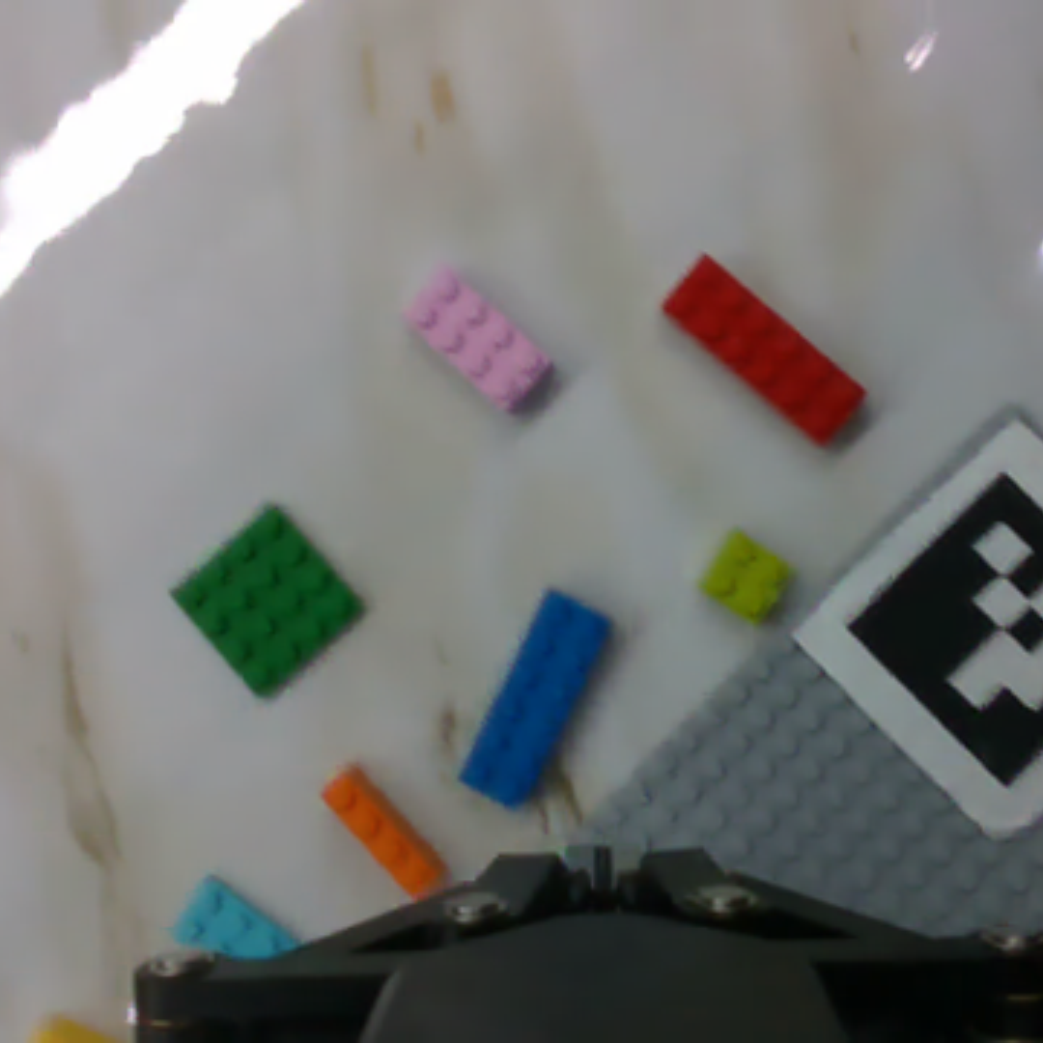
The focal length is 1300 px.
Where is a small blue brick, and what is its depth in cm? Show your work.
Position in the image: (566, 638)
Endpoints: (489, 797), (581, 607)
Size in the image = √((581 − 489)² + (797 − 607)²) = 211 px
Physical size ≈ 4.8 cm
Distance from the camera = focal length × physical size / size in the image = 1300 × 4.8 / 211 = 29.6 cm
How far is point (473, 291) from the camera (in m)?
0.296
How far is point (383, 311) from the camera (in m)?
0.305
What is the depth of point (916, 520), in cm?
29.7
